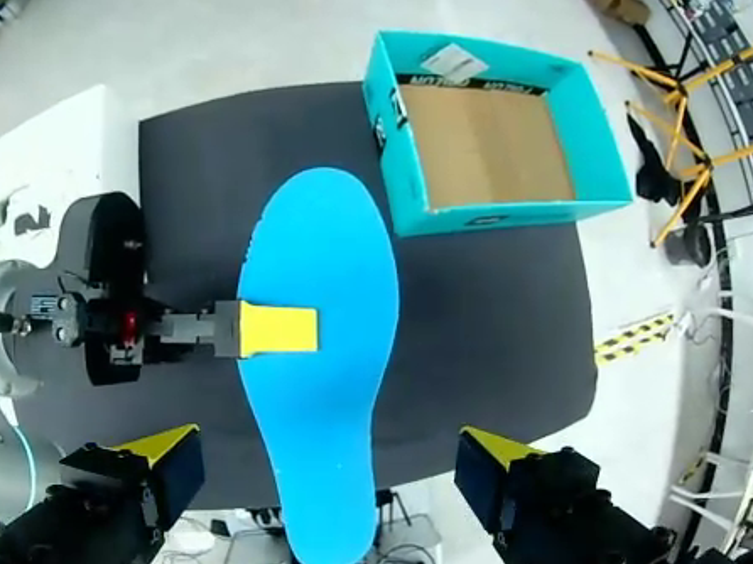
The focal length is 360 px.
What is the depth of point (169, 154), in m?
0.528
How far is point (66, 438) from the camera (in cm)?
51.5
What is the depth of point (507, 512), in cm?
7.2
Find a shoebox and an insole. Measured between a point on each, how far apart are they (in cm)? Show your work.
Shoebox: at (492, 132), depth ≈ 55.4 cm
Insole: at (319, 254), depth ≈ 19.5 cm
Gap across the image ≈ 41.8 cm
Depth gap = 55.4 - 19.5 = 35.9 cm
Straight-line distance = √(gap across the image² + depth gap²) = √(41.8² + 35.9²) = 55.1 cm
